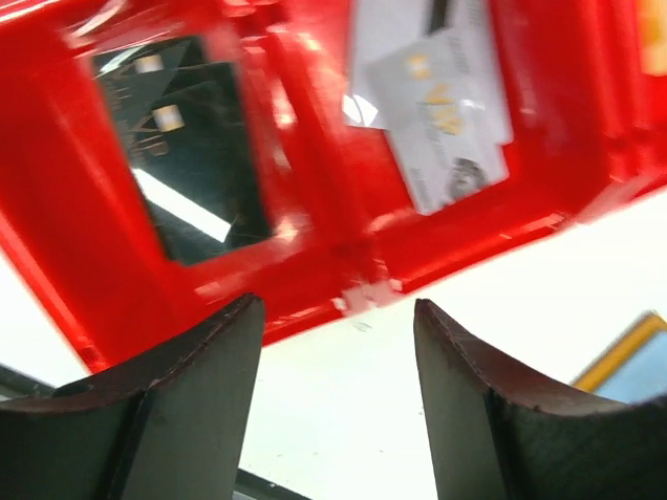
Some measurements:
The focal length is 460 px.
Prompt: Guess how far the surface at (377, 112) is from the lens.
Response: 0.235 metres

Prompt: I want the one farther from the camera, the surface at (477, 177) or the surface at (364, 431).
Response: The surface at (364, 431)

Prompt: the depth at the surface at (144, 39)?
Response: 0.216 metres

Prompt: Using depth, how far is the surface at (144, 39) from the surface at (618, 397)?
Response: 0.378 metres

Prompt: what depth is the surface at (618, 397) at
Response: 0.321 metres

